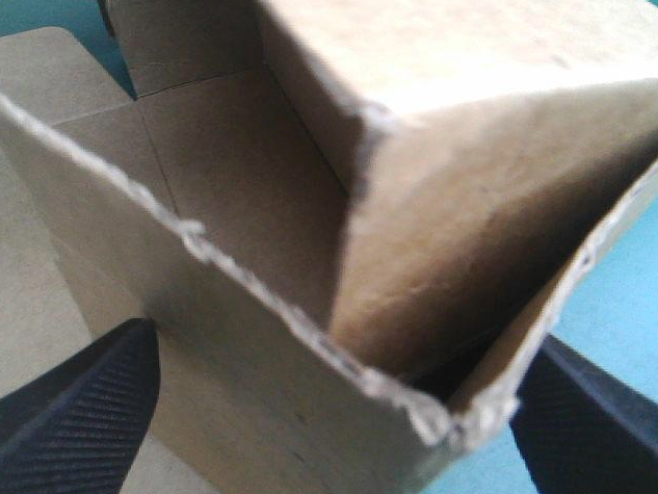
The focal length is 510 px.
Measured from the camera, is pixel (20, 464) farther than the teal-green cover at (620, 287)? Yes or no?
No
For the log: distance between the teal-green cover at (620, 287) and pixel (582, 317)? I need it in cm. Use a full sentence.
Measured in 3D, the distance from the teal-green cover at (620, 287) to pixel (582, 317) is 3.1 cm.
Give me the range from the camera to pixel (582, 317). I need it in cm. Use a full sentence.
Pixel (582, 317) appears at a camera distance of 27.2 cm.
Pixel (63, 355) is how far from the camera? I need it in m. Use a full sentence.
The z-distance from the camera to pixel (63, 355) is 0.257 m.
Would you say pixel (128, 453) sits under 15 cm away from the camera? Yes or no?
Yes
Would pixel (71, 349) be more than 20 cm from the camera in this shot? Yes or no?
Yes
